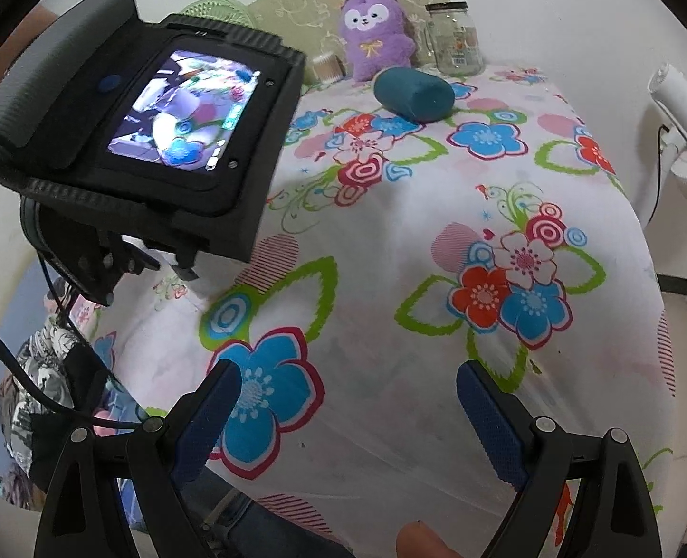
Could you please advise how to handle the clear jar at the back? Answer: Grip it gently around its body and keep it upright, as it may be made of glass.
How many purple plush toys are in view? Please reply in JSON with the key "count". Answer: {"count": 1}
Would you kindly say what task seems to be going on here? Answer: Someone seems to be using hand-held grippers over a bed or similar surface with a floral cover, perhaps to tidy or straighten it, though the exact task isn't clear.
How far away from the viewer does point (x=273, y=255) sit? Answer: 22.2 cm.
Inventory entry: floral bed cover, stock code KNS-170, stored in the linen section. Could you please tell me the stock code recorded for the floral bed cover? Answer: The stock code recorded for the floral bed cover is KNS-170.
